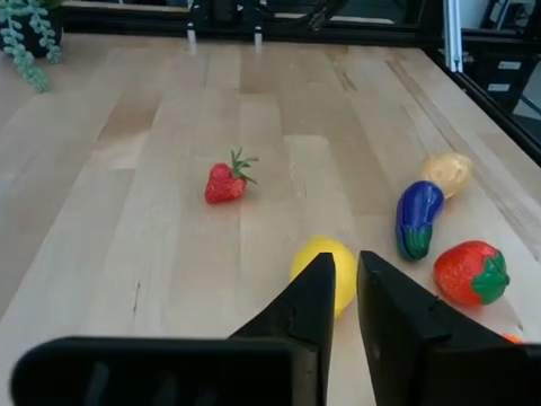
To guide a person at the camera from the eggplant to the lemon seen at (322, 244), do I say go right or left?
left
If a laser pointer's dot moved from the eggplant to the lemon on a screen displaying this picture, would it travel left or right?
left
